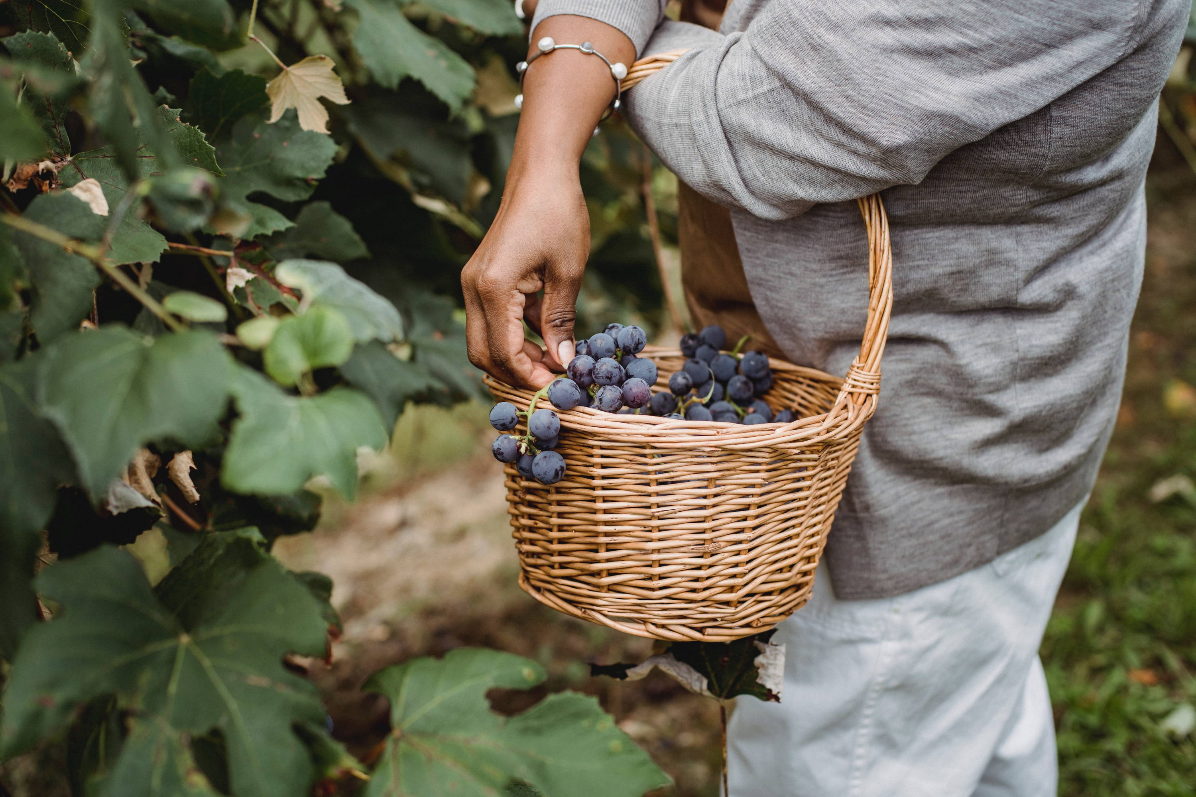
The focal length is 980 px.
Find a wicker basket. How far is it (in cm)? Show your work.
Pixel: (701, 497)
Endpoints: (543, 601), (888, 325)
Span in the image = sqrt((888 - 543)^2 + (601 - 325)^2) = 442 px
Physical span: about 29.6 cm
Distance from the camera = focal length * physical span / span in the image = 980 * 29.6 / 442 = 65.6 cm
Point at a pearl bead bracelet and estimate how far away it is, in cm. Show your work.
Pixel: (581, 48)
Endpoints: (520, 61), (621, 84)
Span in the image = sqrt((621 - 520)^2 + (84 - 61)^2) = 104 px
Physical span: about 7.6 cm
Distance from the camera = focal length * physical span / span in the image = 980 * 7.6 / 104 = 71.6 cm
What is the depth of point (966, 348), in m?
0.756
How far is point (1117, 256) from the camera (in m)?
0.778
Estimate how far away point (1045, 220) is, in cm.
72.7
